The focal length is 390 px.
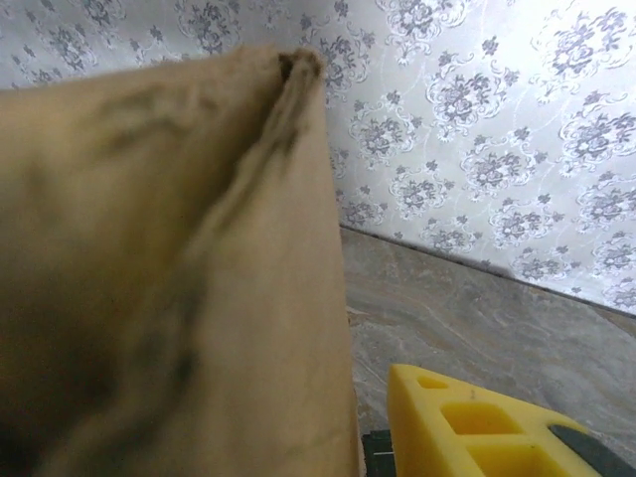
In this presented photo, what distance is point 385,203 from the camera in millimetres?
462

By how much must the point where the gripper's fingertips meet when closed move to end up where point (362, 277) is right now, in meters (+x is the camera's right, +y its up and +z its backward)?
(0.052, -0.013, -0.389)

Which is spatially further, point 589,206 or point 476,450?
point 589,206

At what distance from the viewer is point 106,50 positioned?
1.311 feet

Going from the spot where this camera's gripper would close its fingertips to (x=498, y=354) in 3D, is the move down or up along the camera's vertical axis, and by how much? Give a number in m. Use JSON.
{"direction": "down", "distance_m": 0.098}

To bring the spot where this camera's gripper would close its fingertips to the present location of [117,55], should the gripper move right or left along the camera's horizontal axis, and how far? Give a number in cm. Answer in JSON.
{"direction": "left", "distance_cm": 21.1}

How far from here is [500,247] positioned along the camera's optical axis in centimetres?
46.4

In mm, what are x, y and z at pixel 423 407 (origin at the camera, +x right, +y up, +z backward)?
(19, -31, -70)

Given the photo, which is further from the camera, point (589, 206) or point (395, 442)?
point (589, 206)

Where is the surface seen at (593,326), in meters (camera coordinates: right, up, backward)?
(0.339, -0.108, -0.475)

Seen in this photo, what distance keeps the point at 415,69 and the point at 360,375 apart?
1.007ft

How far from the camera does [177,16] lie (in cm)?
34.3

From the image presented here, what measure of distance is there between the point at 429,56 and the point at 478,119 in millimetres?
73

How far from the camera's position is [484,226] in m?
0.443

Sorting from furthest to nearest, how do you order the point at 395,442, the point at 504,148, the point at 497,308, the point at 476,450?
1. the point at 497,308
2. the point at 504,148
3. the point at 395,442
4. the point at 476,450

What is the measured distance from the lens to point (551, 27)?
26.5cm

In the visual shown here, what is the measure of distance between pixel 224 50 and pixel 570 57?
0.284 m

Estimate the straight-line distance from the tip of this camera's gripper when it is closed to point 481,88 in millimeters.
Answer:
302

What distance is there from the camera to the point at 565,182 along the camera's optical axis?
36.2 cm

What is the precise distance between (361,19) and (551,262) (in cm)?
35.2

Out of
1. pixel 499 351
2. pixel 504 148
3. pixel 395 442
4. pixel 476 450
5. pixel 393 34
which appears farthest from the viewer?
pixel 499 351

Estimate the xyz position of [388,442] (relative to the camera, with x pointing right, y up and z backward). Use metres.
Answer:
(0.062, -0.185, -0.350)

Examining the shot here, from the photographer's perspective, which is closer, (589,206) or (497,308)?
(589,206)

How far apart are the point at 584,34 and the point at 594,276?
0.305 metres

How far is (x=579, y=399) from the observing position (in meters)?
0.425

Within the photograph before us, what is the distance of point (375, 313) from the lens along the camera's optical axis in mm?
459

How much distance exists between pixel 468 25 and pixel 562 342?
37.9 cm
